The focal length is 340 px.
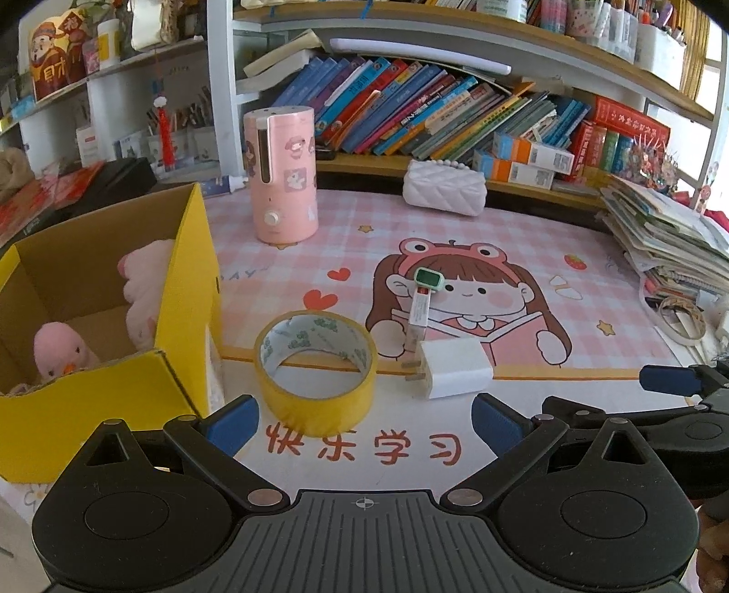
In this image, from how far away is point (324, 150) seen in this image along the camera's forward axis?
56.6 cm

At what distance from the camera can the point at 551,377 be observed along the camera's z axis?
0.860 feet

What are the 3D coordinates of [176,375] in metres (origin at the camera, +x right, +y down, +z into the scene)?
(-0.085, 0.034, 0.134)

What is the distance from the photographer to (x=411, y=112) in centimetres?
53.5

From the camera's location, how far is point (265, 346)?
236mm

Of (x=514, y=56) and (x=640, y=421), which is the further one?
(x=514, y=56)

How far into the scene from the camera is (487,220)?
0.491 metres

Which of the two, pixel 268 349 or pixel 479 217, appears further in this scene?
pixel 479 217

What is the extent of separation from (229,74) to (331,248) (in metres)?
0.359

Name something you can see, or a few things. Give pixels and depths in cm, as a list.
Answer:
- open yellow box [108,388]: 12.2 cm
- pink desk mat [525,255]: 42.1 cm
- small white box [419,314]: 27.5 cm
- white charger [456,368]: 23.8 cm
- white quilted purse [444,186]: 46.0 cm
- yellow tape roll [316,372]: 26.2 cm

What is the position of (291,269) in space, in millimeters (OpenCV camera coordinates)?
(-80, -29, 369)

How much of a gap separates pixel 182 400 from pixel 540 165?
60.1cm

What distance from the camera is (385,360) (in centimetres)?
27.5

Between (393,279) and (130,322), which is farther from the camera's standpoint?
(393,279)

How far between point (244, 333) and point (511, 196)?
488 mm

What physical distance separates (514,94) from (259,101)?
46.8 centimetres

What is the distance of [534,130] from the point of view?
514mm

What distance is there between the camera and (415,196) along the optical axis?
0.480 metres
